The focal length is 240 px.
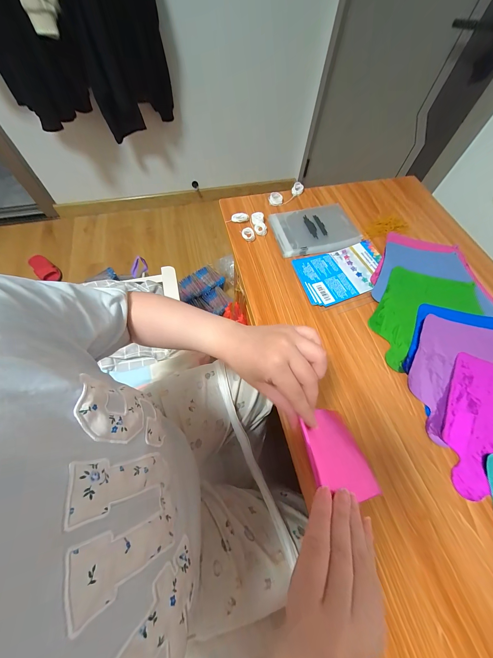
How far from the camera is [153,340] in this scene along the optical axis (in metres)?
0.379

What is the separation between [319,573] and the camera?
0.178 metres

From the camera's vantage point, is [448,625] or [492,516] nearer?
[448,625]

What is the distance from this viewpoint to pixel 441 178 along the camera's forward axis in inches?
31.94

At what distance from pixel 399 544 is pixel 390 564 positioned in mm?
25

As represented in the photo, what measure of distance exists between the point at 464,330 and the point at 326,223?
1.170 ft

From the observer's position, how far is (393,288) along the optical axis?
0.471 metres

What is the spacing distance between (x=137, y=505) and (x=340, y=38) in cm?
198.4

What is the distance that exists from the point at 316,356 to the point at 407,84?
163.5 cm

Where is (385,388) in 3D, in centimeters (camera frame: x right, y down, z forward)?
(22.8, 9.8, 38.7)

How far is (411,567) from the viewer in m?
0.285

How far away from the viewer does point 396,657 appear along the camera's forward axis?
0.834ft

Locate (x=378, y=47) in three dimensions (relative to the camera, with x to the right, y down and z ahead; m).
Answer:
(0.550, -1.171, 0.985)

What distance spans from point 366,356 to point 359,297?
12.3 centimetres

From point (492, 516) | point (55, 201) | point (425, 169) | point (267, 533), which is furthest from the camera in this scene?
point (55, 201)

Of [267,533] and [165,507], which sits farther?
[267,533]

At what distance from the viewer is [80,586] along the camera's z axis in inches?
6.43

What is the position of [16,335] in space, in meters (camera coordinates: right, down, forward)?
(-0.199, 0.006, 0.205)

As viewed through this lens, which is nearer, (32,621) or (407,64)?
(32,621)

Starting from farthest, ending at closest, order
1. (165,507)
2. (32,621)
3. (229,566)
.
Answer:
(229,566) → (165,507) → (32,621)

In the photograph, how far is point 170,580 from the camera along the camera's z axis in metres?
0.216

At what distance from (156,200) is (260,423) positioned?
1.723 meters

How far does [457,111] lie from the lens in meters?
0.734
